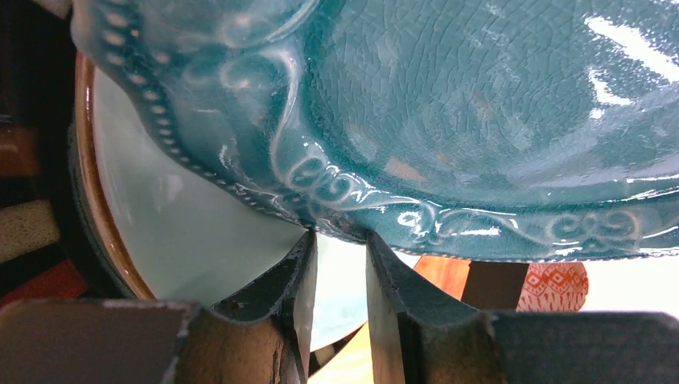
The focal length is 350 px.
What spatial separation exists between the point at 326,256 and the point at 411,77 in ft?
0.29

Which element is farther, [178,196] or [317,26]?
[178,196]

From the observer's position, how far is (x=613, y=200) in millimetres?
129

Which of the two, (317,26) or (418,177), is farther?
(418,177)

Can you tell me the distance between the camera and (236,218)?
126 millimetres

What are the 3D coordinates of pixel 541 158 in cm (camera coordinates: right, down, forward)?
(6.7, -1.1, 11.3)

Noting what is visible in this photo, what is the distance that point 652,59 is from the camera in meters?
0.09

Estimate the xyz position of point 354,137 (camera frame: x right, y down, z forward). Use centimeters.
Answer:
(0.5, -1.7, 10.8)

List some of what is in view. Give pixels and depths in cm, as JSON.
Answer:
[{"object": "teal plate", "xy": [481, 120], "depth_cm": 10.2}]

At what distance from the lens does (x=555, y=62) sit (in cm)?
8.9

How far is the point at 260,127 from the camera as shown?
0.10 meters

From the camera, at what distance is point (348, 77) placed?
0.305 ft

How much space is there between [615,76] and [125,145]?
133 mm

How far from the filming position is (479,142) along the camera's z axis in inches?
4.24

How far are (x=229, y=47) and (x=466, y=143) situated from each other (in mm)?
73

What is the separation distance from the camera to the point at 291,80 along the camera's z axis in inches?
3.63

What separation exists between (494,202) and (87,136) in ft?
0.43

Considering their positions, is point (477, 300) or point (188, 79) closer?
point (188, 79)
